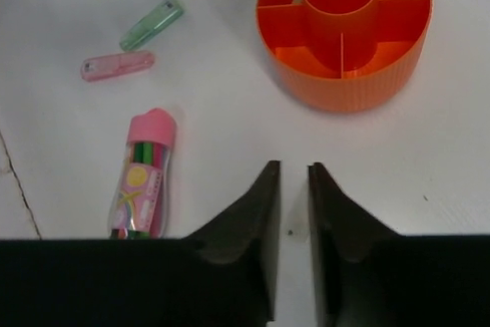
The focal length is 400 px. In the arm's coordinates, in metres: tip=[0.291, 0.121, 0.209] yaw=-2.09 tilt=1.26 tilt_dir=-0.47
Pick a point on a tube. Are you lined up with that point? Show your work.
Tube: pixel (146, 172)
Going straight down, the gripper lands at: (333, 237)
Gap right in the image ≈ -0.168 m
Gap up in the image ≈ 0.057 m
Image right, in the arm's axes = (cos(yaw), sin(yaw)) = (cos(-2.09), sin(-2.09)) = (-0.496, -0.868)
Image up, in the arm's axes = (-sin(yaw), cos(yaw)) = (0.868, -0.496)
Move = gap right × image right + gap up × image up = -0.168 × (-0.496, -0.868) + 0.057 × (0.868, -0.496) = (0.133, 0.118) m
Goal = tip + move = (0.291, 0.121) + (0.133, 0.118) = (0.424, 0.239) m
Distance to move = √(0.133² + 0.118²) = 0.178 m
Lined up (within 0.02 m)? 0.178 ≥ 0.02, so no
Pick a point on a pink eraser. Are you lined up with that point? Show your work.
Pink eraser: pixel (118, 64)
Going straight down, the gripper lands at: (333, 237)
Gap right in the image ≈ -0.236 m
Gap up in the image ≈ 0.192 m
Image right, in the arm's axes = (cos(yaw), sin(yaw)) = (cos(-2.09), sin(-2.09)) = (-0.496, -0.868)
Image up, in the arm's axes = (-sin(yaw), cos(yaw)) = (0.868, -0.496)
Move = gap right × image right + gap up × image up = -0.236 × (-0.496, -0.868) + 0.192 × (0.868, -0.496) = (0.284, 0.110) m
Goal = tip + move = (0.291, 0.121) + (0.284, 0.110) = (0.575, 0.231) m
Distance to move = √(0.284² + 0.110²) = 0.305 m
Lined up (within 0.02 m)? 0.305 ≥ 0.02, so no
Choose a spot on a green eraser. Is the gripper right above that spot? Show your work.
Green eraser: pixel (153, 24)
Going straight down, the gripper lands at: (333, 237)
Gap right in the image ≈ -0.200 m
Gap up in the image ≈ 0.241 m
Image right, in the arm's axes = (cos(yaw), sin(yaw)) = (cos(-2.09), sin(-2.09)) = (-0.496, -0.868)
Image up, in the arm's axes = (-sin(yaw), cos(yaw)) = (0.868, -0.496)
Move = gap right × image right + gap up × image up = -0.200 × (-0.496, -0.868) + 0.241 × (0.868, -0.496) = (0.308, 0.054) m
Goal = tip + move = (0.291, 0.121) + (0.308, 0.054) = (0.599, 0.175) m
Distance to move = √(0.308² + 0.054²) = 0.313 m
Lined up (within 0.02 m)? 0.313 ≥ 0.02, so no
